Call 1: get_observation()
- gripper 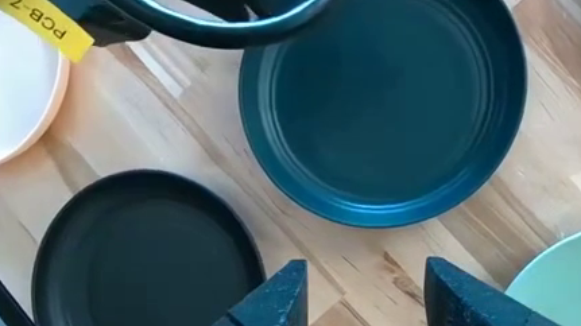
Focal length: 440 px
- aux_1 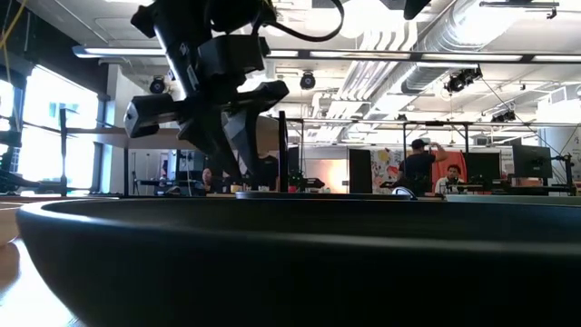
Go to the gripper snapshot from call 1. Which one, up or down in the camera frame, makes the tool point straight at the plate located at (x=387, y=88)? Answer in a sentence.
To aim directly at the plate located at (x=387, y=88), the end effector must shift, in its own camera frame, up.
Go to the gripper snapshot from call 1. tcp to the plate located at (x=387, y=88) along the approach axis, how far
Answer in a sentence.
The plate located at (x=387, y=88) lies ahead of the gripper tips, along the gripper axis, by 23.8 cm.
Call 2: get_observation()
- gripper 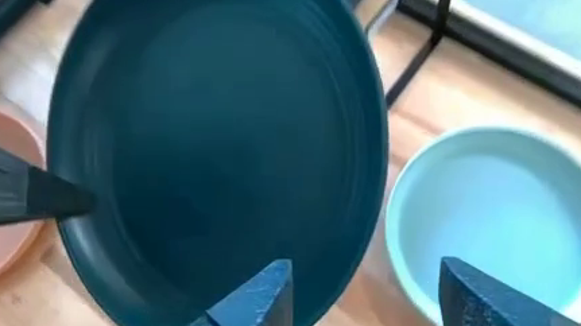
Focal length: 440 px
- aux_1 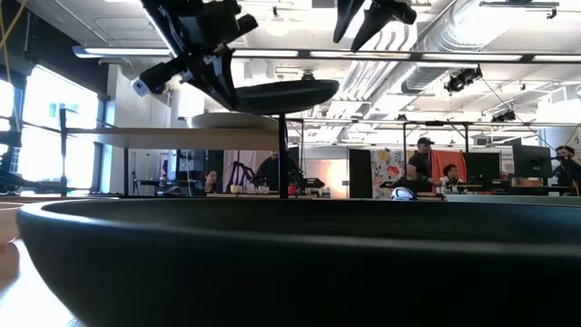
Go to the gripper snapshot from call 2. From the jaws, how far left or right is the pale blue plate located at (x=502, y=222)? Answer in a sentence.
The lateral move that lines the hand up with the pale blue plate located at (x=502, y=222) is 14.2 cm right.
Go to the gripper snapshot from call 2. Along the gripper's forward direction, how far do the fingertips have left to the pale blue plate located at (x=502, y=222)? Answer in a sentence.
The axial distance from the jaws to the pale blue plate located at (x=502, y=222) is 25.7 cm.
